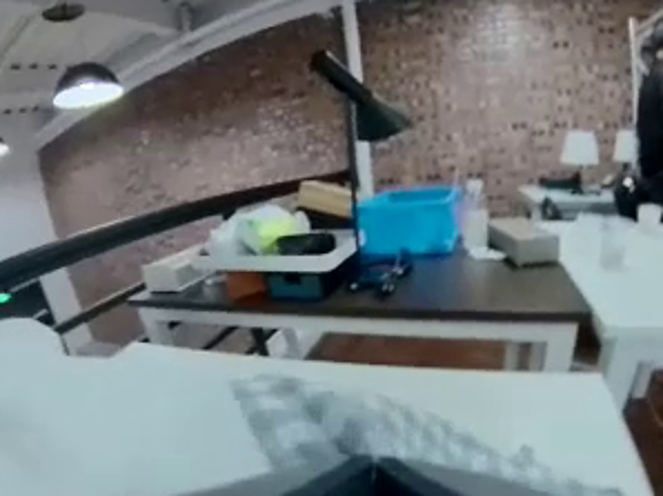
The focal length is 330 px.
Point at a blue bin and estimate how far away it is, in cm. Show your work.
Pixel: (403, 221)
Opposite edges: (357, 227), (461, 218)
Size in pixels = √((461 - 357)² + (227 - 218)²) = 104 px
Actual size ≈ 30.2 cm
Depth = focal length · actual size / size in pixels = 330 · 30.2 / 104 = 95.8 cm
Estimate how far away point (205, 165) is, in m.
3.26
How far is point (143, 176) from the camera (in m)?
3.59
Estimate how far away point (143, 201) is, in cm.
373.1
